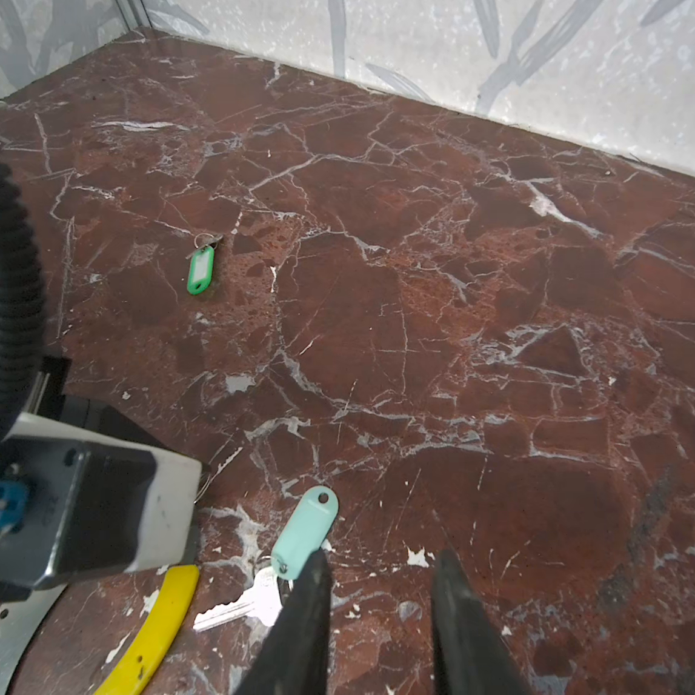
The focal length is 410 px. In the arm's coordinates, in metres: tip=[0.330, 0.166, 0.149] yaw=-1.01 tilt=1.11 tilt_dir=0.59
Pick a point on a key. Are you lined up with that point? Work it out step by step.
Key: pixel (259, 602)
Going straight down, the gripper lands at: (388, 619)
Offset right in the picture ≈ -0.068 m
Offset up in the picture ≈ 0.007 m
Picture right, in the arm's axes = (cos(yaw), sin(yaw)) = (cos(-1.01), sin(-1.01)) = (0.532, -0.847)
Picture up, in the arm's axes = (-sin(yaw), cos(yaw)) = (0.847, 0.532)
Move = offset right × picture right + offset up × picture up = -0.068 × (0.532, -0.847) + 0.007 × (0.847, 0.532) = (-0.030, 0.061) m
Target = tip + move = (0.330, 0.166) + (-0.030, 0.061) = (0.300, 0.227) m
Length of the move = √((-0.030)² + 0.061²) = 0.068 m
Lined up (within 0.02 m)? 0.068 ≥ 0.02, so no
